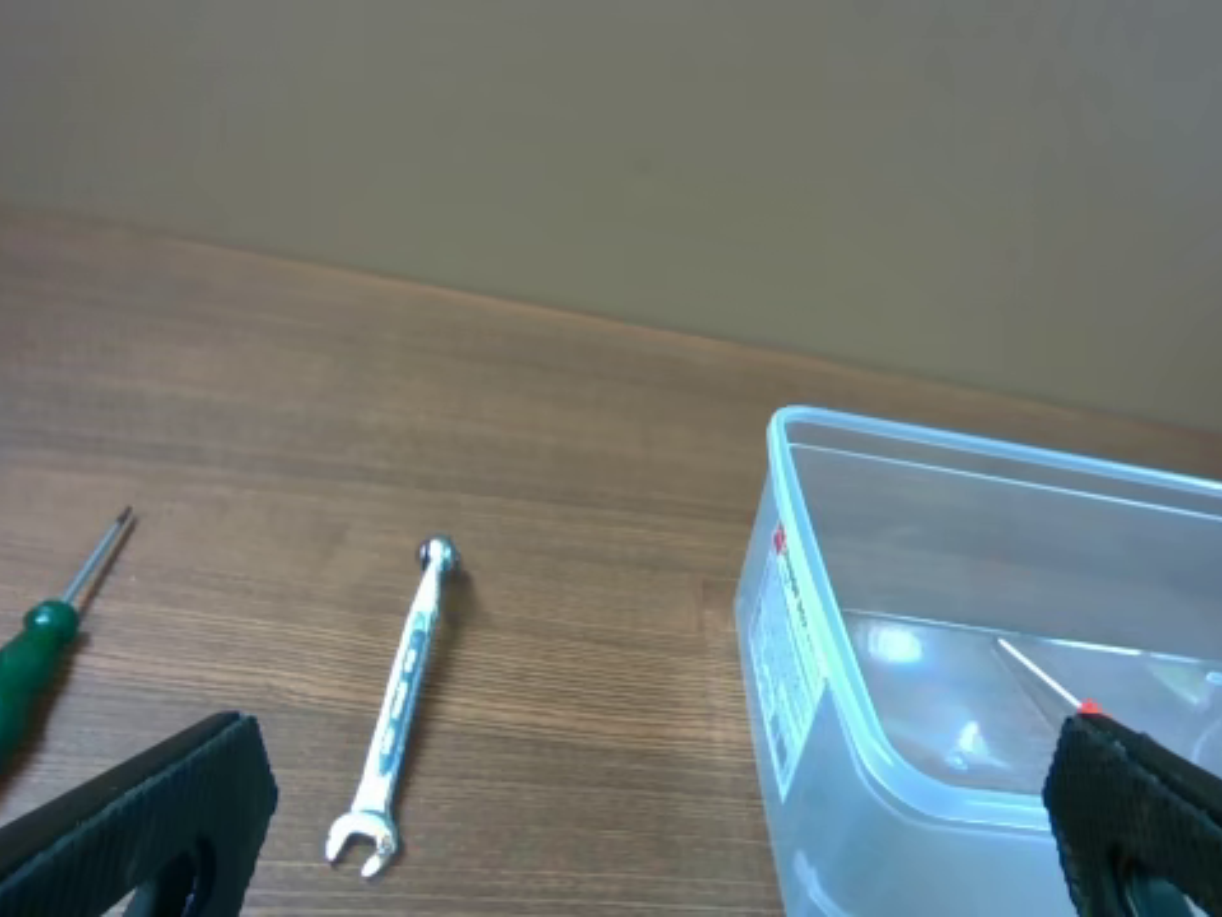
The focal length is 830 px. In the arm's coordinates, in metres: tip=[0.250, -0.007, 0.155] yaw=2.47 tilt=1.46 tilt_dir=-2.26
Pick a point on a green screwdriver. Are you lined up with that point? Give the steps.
Green screwdriver: pixel (6, 701)
Going straight down, the gripper lands: below the picture
Error right in the picture ≈ -0.169 m
Error up in the picture ≈ 0.106 m
Picture right, in the arm's axes = (cos(yaw), sin(yaw)) = (cos(2.47), sin(2.47)) = (-0.783, 0.622)
Picture up, in the arm's axes = (-sin(yaw), cos(yaw)) = (-0.622, -0.783)
Move = error right × picture right + error up × picture up = -0.169 × (-0.783, 0.622) + 0.106 × (-0.622, -0.783) = (0.066, -0.188) m
Goal = tip + move = (0.250, -0.007) + (0.066, -0.188) = (0.316, -0.195) m
Distance to move = √(0.066² + (-0.188)²) = 0.199 m
Lined up (within 0.02 m)? 0.199 ≥ 0.02, so no
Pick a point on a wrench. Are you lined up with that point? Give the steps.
Wrench: pixel (403, 701)
Going straight down, the gripper lands: below the picture
Error right in the picture ≈ -0.056 m
Error up in the picture ≈ 0.132 m
Picture right, in the arm's axes = (cos(yaw), sin(yaw)) = (cos(2.47), sin(2.47)) = (-0.783, 0.622)
Picture up, in the arm's axes = (-sin(yaw), cos(yaw)) = (-0.622, -0.783)
Move = error right × picture right + error up × picture up = -0.056 × (-0.783, 0.622) + 0.132 × (-0.622, -0.783) = (-0.038, -0.138) m
Goal = tip + move = (0.250, -0.007) + (-0.038, -0.138) = (0.212, -0.145) m
Distance to move = √((-0.038)² + (-0.138)²) = 0.143 m
Lined up (within 0.02 m)? 0.143 ≥ 0.02, so no
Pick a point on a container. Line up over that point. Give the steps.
Container: pixel (1047, 485)
Going straight down, the gripper lands: below the picture
Error right in the picture ≈ 0.187 m
Error up in the picture ≈ 0.234 m
Picture right, in the arm's axes = (cos(yaw), sin(yaw)) = (cos(2.47), sin(2.47)) = (-0.783, 0.622)
Picture up, in the arm's axes = (-sin(yaw), cos(yaw)) = (-0.622, -0.783)
Move = error right × picture right + error up × picture up = 0.187 × (-0.783, 0.622) + 0.234 × (-0.622, -0.783) = (-0.292, -0.067) m
Goal = tip + move = (0.250, -0.007) + (-0.292, -0.067) = (-0.042, -0.074) m
Distance to move = √((-0.292)² + (-0.067)²) = 0.300 m
Already lined up (within 0.02 m)? 0.300 ≥ 0.02, so no
